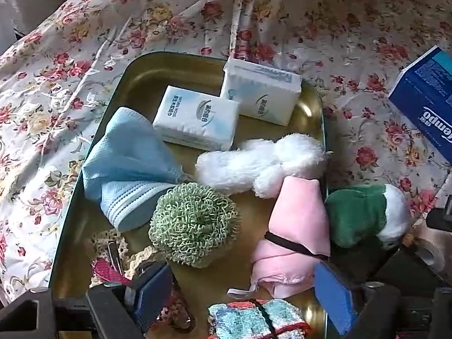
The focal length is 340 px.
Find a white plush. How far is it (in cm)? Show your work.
Pixel: (259, 166)
Opposite edges: (195, 178), (327, 159)
Apparent span = √((327 - 195)² + (178 - 159)²) = 133 px
Physical span ≈ 11.2 cm
Distance from the camera = focal length · physical span / apparent span = 340 · 11.2 / 133 = 28.6 cm
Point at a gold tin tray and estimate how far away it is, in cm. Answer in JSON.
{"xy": [148, 76], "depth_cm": 34.1}
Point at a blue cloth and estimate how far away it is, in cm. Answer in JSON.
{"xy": [130, 168], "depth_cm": 24.4}
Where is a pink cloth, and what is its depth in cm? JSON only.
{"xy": [299, 219], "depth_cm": 24.7}
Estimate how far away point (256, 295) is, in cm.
25.2
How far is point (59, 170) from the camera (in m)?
0.28
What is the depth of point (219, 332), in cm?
20.3
